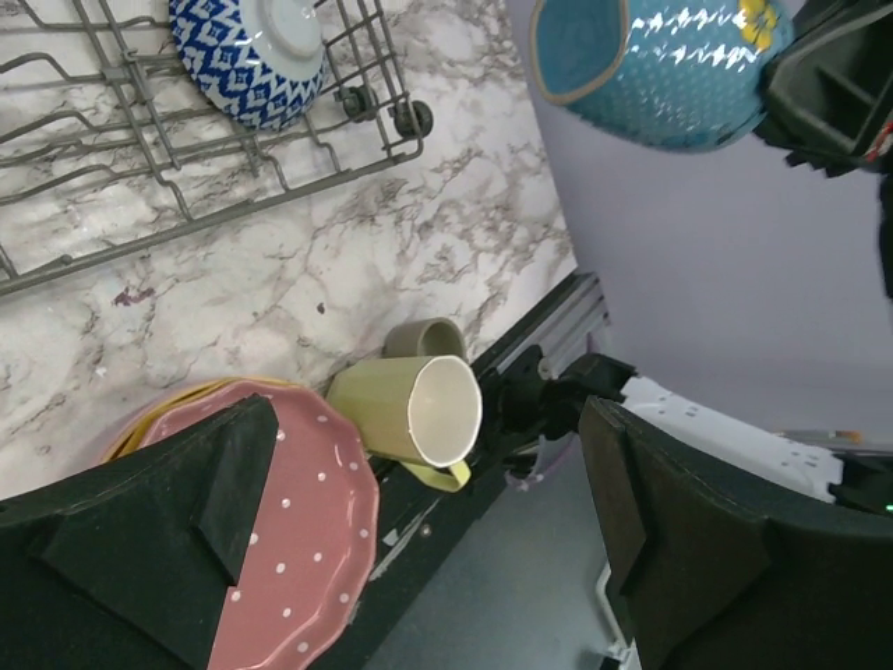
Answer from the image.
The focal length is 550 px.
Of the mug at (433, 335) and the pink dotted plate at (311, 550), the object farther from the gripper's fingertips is the mug.
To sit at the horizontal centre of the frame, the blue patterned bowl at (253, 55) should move right.
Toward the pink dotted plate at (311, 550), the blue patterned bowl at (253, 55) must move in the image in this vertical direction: down.
